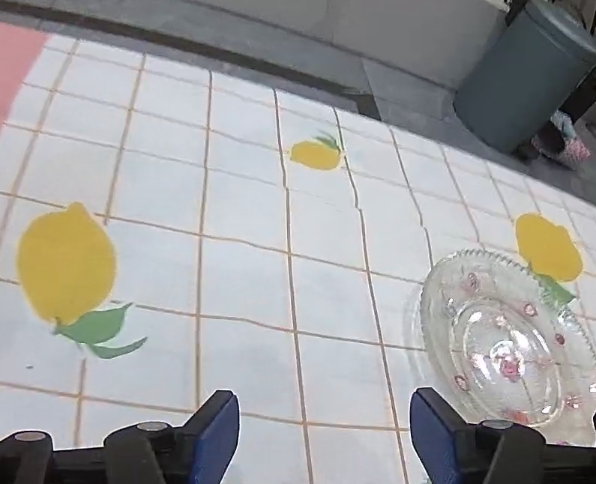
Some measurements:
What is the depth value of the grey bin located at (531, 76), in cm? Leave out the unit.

124.2

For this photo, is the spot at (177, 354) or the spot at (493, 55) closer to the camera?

spot at (177, 354)

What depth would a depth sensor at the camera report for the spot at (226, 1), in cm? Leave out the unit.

125.2

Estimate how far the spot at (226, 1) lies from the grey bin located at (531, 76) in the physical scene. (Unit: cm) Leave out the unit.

75.5

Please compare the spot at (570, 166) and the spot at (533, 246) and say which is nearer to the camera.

spot at (533, 246)

